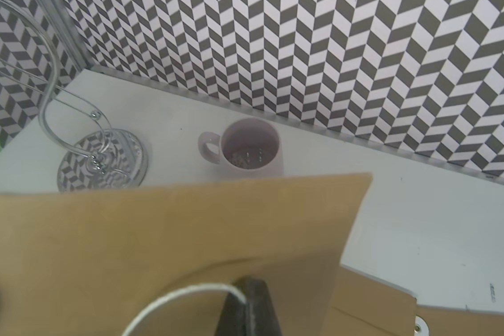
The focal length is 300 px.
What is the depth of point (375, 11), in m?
0.370
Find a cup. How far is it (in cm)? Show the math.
Position in the image: (249, 154)
Edges: (199, 151), (280, 145)
Size in pixels = sqrt((280 - 199)^2 + (151 - 145)^2) = 81 px
Physical size ≈ 13.6 cm
Depth = focal length * physical size / size in pixels = 300 * 13.6 / 81 = 50.4 cm
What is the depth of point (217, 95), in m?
0.608
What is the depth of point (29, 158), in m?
0.555
